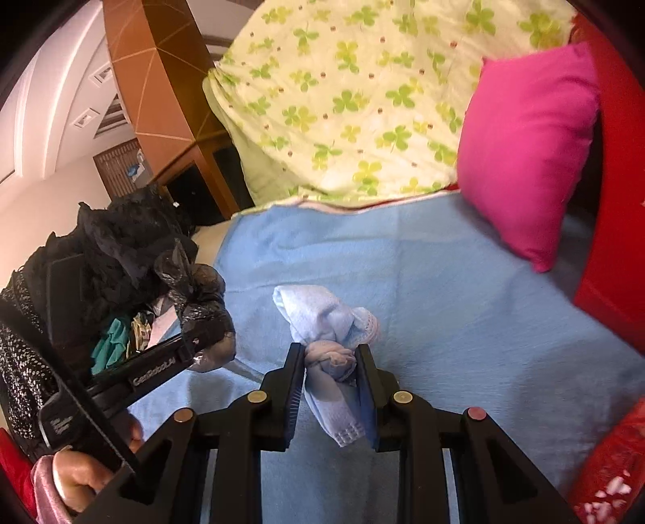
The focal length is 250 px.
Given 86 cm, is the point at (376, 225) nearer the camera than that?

yes

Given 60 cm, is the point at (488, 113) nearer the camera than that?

yes

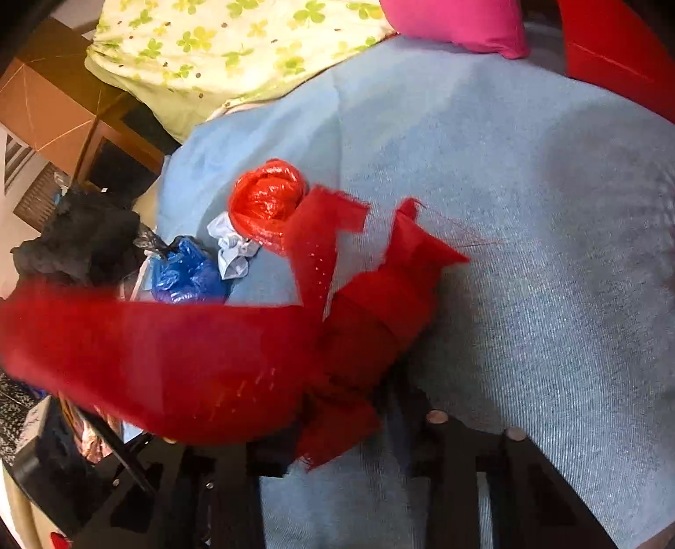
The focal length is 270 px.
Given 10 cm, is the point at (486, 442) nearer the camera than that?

yes

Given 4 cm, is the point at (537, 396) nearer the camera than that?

no

